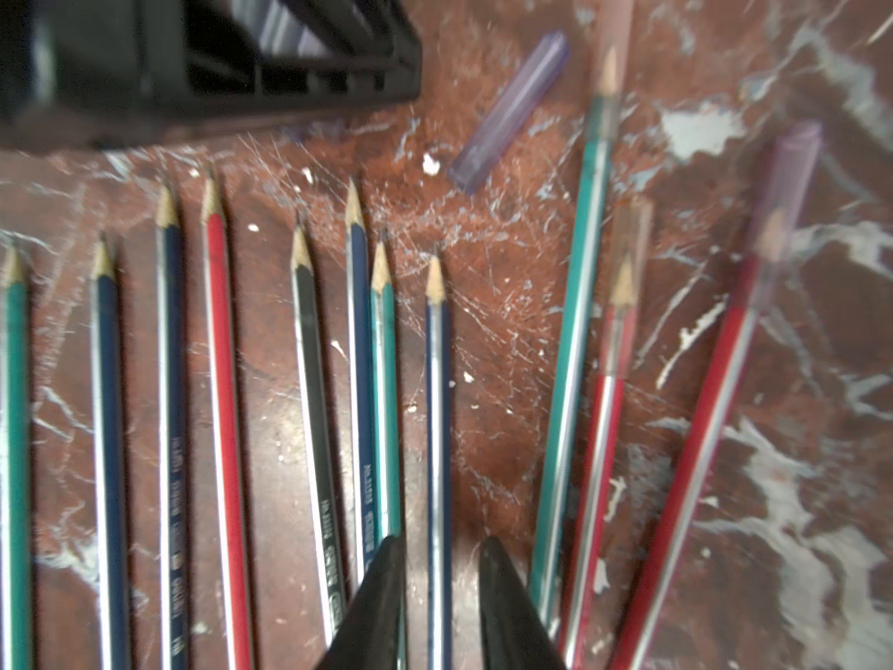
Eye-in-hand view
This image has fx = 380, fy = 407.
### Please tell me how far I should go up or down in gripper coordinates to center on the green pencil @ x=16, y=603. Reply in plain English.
Move the gripper 2.4in down.

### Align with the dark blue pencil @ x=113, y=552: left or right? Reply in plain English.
Looks like left.

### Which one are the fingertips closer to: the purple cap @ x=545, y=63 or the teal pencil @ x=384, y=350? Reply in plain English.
It would be the teal pencil.

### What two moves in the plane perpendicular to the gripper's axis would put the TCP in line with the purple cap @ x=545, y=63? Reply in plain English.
Move the gripper 1.2in right and 4.2in up.

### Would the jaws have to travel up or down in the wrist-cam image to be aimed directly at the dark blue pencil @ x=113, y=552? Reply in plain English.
Down, in its own frame.

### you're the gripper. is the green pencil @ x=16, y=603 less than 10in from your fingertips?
Yes.

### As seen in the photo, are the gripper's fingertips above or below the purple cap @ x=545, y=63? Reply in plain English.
The gripper's fingertips appear below the purple cap @ x=545, y=63 in the photo.

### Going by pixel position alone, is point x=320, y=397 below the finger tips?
No.

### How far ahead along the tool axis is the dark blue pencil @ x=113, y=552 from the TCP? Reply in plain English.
1.0in.

